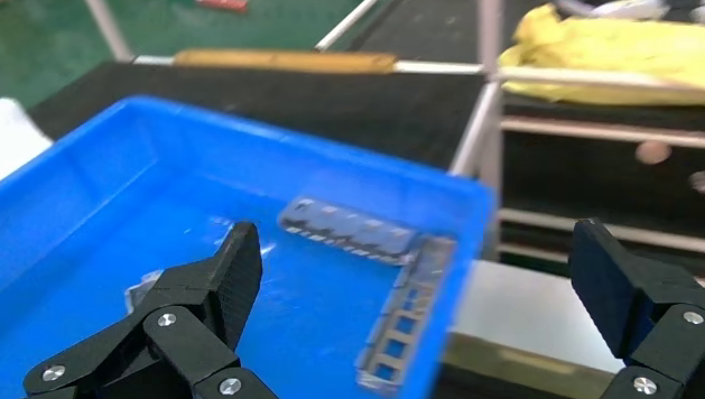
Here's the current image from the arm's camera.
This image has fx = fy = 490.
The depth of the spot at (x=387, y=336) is 342 mm.
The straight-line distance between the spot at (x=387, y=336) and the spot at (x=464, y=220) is 109 mm.
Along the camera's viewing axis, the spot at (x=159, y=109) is 485 mm out.
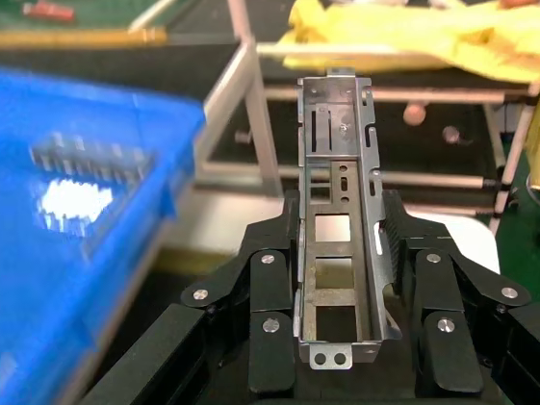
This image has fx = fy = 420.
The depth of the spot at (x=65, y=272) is 332 mm.
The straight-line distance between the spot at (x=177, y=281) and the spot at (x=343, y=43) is 728 mm.
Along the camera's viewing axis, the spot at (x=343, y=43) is 1002 mm out.
